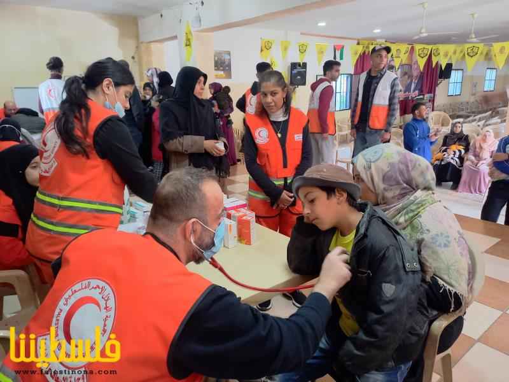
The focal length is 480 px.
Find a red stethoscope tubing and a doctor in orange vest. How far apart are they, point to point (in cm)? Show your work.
Red stethoscope tubing: pixel (255, 288), depth ≈ 154.6 cm
Doctor in orange vest: pixel (85, 163), depth ≈ 163.0 cm
Offset in the image plane ≈ 71.2 cm
Depth offset = 163.0 − 154.6 = 8.4 cm
Straight-line distance = √(offset in the image plane² + depth offset²) = √(71.2² + 8.4²) = 71.7 cm
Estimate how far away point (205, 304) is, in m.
1.06
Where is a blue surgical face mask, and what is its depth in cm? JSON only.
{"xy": [216, 240], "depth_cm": 132.3}
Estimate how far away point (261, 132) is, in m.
2.34
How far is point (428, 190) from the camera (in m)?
1.60
